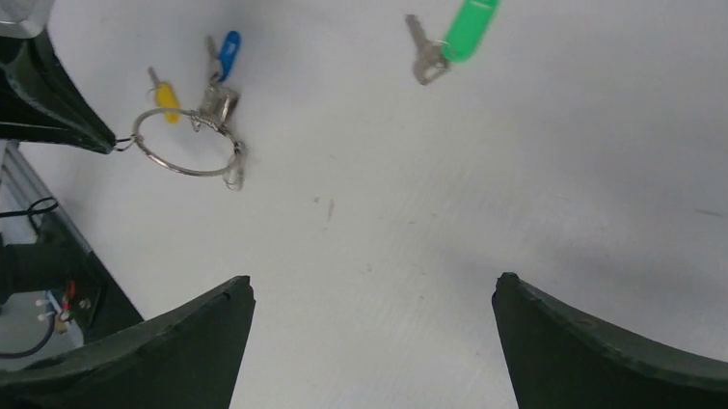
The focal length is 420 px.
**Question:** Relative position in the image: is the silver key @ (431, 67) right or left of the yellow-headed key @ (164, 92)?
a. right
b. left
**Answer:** a. right

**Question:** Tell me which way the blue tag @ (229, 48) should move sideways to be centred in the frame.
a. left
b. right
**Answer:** b. right

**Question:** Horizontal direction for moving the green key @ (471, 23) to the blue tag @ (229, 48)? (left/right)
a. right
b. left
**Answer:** b. left

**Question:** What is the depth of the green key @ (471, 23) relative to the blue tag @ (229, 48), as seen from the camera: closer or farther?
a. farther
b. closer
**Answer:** b. closer

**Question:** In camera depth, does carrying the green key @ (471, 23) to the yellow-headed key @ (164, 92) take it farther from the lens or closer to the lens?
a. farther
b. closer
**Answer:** a. farther

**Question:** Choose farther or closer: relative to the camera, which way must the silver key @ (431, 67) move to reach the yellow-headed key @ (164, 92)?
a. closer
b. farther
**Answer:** b. farther

